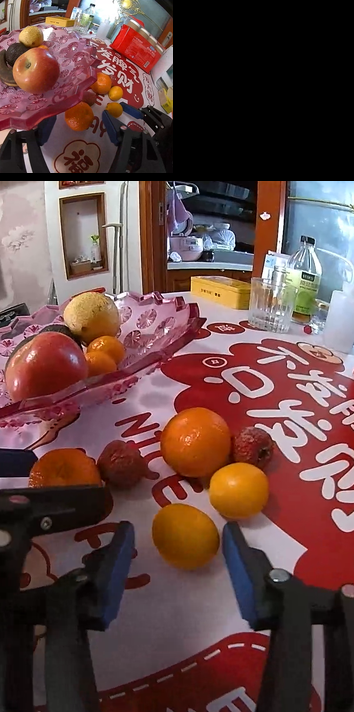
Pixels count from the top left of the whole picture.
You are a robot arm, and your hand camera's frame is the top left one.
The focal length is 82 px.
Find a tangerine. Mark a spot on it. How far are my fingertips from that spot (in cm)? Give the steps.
Where the fingertips would meet: pixel (78, 111), depth ≈ 13.1 cm
Tangerine: pixel (78, 115), depth ≈ 10.7 cm
Ahead = object depth - fingertip depth = 10.7 - 13.1 = -2.4 cm
Right of the fingertips ≈ 0.1 cm
Down from the fingertips ≈ 0.0 cm
Distance = sqrt(ahead^2 + right^2 + down^2) = sqrt((-2.4)^2 + 0.1^2 + 0.0^2) = 2.4 cm
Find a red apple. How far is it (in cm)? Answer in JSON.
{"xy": [36, 70], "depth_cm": 8.4}
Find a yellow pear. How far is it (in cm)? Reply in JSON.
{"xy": [30, 36], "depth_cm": 12.4}
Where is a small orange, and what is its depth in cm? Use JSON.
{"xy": [114, 109], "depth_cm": 14.2}
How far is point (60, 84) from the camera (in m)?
0.13
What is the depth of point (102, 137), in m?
0.13
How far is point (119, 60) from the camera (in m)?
0.31
